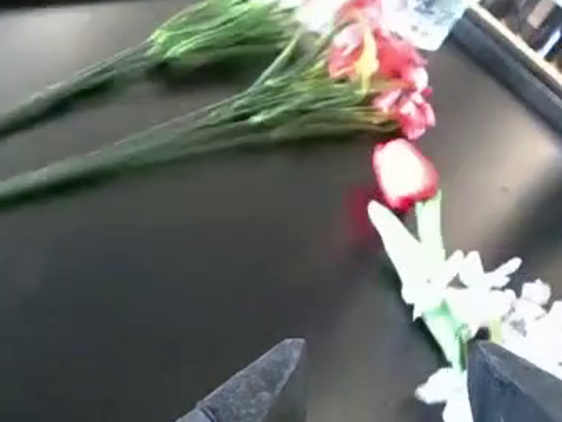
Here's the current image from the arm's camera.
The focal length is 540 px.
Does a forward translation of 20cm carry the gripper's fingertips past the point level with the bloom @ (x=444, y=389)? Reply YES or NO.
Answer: YES
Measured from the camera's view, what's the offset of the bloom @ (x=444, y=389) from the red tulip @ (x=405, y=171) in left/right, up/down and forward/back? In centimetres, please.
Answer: 1.2 to the right, 12.1 down, 6.9 back
